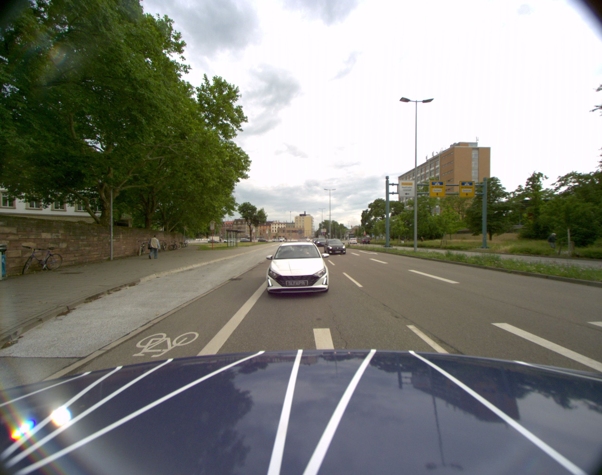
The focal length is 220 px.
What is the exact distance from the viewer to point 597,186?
2639cm

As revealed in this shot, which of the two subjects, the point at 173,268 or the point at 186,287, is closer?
the point at 186,287

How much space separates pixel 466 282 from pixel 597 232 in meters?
26.3

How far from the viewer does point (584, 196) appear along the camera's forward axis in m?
23.5

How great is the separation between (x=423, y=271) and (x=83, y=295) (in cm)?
1262

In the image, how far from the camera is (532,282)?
709 cm

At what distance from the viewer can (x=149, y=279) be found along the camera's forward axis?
8536mm

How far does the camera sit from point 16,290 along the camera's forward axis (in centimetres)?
654

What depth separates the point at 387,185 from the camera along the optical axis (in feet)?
73.3

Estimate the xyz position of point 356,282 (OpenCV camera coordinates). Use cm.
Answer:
(205, 167, 803)

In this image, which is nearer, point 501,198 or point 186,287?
point 186,287

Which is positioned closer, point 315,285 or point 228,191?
point 315,285

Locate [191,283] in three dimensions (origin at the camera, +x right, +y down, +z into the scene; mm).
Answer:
(-4382, 1840, 8649)

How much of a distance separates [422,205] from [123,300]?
61.2 metres

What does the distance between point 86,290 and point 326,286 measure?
7452mm

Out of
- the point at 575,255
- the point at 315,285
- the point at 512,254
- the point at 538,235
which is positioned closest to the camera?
the point at 315,285

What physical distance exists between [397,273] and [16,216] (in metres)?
59.2

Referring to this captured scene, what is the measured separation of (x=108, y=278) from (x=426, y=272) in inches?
527

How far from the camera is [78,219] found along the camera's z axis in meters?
41.2

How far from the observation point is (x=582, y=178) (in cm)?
2680

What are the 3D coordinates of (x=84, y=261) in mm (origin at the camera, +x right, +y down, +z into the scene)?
(-11610, 1275, 11560)

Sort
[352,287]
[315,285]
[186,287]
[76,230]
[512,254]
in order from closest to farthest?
[315,285] < [352,287] < [186,287] < [76,230] < [512,254]

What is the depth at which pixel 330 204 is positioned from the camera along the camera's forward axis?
159 ft
